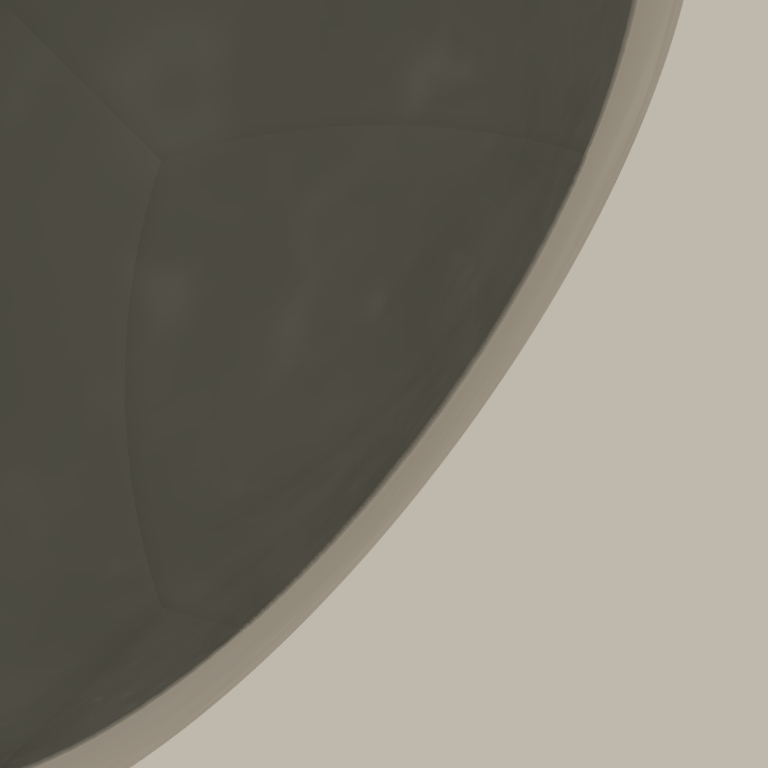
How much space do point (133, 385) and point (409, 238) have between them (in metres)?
0.186

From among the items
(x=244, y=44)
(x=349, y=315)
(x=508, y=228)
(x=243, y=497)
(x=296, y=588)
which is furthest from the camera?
(x=508, y=228)

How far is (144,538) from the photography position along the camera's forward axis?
15.0 centimetres

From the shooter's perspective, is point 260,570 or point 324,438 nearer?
point 324,438

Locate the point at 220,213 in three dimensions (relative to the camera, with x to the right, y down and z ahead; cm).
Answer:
(-5.6, -5.8, 9.2)

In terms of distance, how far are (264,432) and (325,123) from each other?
0.598 feet

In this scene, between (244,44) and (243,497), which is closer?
(244,44)

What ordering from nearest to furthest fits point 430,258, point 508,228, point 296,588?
point 296,588
point 430,258
point 508,228

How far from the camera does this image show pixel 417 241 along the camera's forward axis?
221 mm

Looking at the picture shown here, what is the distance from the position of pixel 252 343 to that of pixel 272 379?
0.120 feet

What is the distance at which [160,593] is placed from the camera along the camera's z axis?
19.9 cm

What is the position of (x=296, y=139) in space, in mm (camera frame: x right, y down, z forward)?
(-32, -89, 94)

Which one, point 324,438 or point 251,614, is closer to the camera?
point 324,438

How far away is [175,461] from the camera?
0.477 ft

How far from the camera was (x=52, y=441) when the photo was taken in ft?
0.246

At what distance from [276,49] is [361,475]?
594 mm

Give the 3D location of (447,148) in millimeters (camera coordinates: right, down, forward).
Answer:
(40, -150, 170)

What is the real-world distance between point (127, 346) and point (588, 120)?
2.579 ft

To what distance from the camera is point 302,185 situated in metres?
0.113

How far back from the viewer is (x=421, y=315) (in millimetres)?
326

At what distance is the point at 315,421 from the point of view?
269 millimetres

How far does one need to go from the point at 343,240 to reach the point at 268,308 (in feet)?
0.171

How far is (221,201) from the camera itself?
90 millimetres
